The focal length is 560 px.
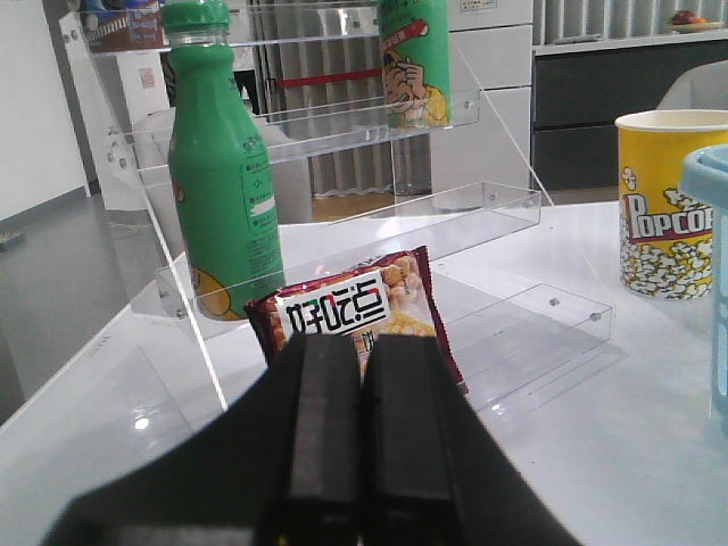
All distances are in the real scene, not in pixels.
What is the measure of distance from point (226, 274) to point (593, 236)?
568 mm

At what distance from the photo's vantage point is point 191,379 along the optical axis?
20.32 inches

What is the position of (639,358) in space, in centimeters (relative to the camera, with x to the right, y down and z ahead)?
(23.5, 9.5, 48.1)

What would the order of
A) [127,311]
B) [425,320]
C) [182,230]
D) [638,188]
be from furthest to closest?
[127,311]
[638,188]
[425,320]
[182,230]

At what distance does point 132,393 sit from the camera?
0.503 meters

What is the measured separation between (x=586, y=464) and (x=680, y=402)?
108 millimetres

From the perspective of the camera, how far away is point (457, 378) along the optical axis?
43.2 centimetres

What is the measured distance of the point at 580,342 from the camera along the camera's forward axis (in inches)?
20.24

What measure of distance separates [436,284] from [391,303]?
284 millimetres

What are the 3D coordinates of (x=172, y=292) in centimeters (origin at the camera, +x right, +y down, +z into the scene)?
(-13.2, 3.1, 38.2)

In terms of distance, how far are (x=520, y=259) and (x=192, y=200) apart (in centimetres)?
47.4

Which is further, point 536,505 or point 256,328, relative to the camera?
point 256,328

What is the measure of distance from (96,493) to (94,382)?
52.1cm

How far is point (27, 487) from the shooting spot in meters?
0.397

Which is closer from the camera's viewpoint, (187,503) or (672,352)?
(187,503)

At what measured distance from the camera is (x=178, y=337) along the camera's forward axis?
599 mm

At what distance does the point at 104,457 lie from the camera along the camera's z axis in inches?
16.58

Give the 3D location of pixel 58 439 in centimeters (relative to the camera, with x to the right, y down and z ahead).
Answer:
(-24.3, 15.3, 44.7)

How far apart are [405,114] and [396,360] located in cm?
44.8

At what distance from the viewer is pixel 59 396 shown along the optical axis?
1.662 feet

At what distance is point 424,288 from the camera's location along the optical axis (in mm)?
414

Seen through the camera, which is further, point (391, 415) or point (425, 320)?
point (425, 320)

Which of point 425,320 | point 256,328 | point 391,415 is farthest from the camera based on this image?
point 425,320
